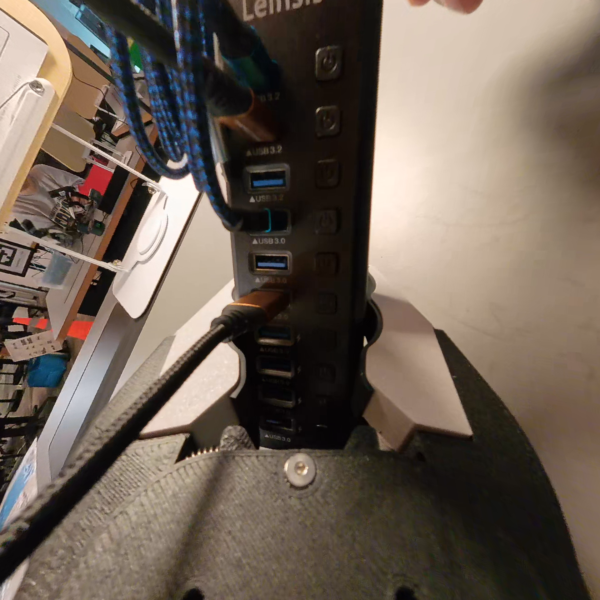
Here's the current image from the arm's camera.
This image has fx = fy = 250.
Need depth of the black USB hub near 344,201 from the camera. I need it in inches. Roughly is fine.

3 inches

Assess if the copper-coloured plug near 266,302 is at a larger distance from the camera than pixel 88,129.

No

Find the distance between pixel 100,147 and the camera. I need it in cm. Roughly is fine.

140 centimetres

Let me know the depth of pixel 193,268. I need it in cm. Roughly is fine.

29 centimetres

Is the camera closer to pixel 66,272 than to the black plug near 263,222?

No

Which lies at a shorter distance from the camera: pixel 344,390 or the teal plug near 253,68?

The teal plug near 253,68

